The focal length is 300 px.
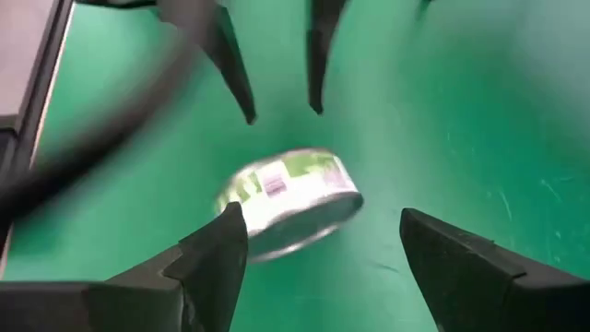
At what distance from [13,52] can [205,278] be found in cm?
39.4

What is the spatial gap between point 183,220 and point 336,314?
13.1cm

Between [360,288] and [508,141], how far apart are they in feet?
0.551

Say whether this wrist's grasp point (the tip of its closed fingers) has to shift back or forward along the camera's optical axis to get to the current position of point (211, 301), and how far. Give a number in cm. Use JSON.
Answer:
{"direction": "back", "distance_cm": 3.6}

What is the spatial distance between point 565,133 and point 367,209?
176mm

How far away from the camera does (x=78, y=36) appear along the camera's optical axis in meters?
0.313

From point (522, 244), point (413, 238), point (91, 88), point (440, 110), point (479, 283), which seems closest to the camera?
point (479, 283)

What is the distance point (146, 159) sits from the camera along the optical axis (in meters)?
0.251

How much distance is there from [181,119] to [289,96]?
0.326 ft

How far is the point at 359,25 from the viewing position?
0.297 m

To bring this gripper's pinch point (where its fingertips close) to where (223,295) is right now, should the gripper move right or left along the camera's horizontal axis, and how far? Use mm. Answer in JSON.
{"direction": "left", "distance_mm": 31}

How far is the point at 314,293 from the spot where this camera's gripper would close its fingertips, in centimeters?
11.5

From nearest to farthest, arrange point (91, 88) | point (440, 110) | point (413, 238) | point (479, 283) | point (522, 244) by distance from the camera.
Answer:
1. point (479, 283)
2. point (413, 238)
3. point (522, 244)
4. point (440, 110)
5. point (91, 88)

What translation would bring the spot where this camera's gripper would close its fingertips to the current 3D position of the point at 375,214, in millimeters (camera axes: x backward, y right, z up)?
(-112, 47, -16)

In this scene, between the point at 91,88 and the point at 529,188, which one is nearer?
the point at 529,188

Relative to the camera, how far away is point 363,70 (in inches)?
10.81

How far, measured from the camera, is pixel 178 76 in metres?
0.284

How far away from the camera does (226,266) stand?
0.082 metres

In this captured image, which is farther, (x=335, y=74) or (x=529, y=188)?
(x=335, y=74)

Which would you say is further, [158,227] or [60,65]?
[60,65]

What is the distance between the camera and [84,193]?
242mm

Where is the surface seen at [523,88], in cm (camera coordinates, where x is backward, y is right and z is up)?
(-25.8, 19.6, 6.9)

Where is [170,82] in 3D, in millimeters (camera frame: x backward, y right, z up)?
(-282, -122, 81)

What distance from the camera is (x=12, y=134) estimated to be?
264 millimetres

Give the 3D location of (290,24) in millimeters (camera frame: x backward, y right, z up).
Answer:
(-302, -8, 146)

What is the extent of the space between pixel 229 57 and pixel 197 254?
13.3 centimetres

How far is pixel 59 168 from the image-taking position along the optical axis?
0.253 metres
